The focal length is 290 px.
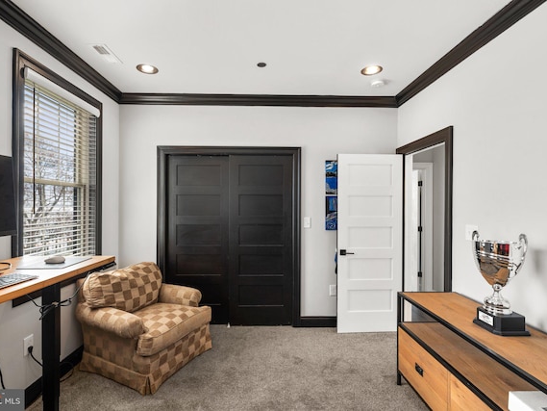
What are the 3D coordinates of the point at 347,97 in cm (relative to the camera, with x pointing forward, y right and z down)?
(322, 81, -118)

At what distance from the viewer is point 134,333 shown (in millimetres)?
2002

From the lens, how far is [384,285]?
3141 millimetres

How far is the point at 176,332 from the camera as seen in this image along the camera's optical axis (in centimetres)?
221

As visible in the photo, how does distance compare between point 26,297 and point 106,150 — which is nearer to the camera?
point 26,297

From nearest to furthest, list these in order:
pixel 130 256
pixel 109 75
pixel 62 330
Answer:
pixel 62 330
pixel 109 75
pixel 130 256

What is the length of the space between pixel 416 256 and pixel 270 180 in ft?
8.81

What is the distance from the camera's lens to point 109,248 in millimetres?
2932

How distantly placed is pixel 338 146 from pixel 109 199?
8.24 ft

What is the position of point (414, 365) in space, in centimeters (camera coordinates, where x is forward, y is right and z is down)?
(200, 95, 108)

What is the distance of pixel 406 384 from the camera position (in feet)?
7.30

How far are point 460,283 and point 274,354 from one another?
165 centimetres

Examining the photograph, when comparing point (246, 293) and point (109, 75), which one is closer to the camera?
point (109, 75)

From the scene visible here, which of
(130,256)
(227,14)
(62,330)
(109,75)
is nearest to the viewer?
(227,14)

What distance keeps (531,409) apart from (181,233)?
2.95m

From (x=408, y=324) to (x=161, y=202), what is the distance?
2.58 m

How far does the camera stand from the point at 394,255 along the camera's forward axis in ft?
10.3

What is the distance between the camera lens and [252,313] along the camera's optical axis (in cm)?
328

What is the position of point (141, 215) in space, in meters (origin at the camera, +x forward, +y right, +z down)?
(3.16, -1.45, 0.11)

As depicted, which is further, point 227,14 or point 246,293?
point 246,293

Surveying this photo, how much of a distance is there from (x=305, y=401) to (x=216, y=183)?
2.19 m

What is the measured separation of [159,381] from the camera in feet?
6.88

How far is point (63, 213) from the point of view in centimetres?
237
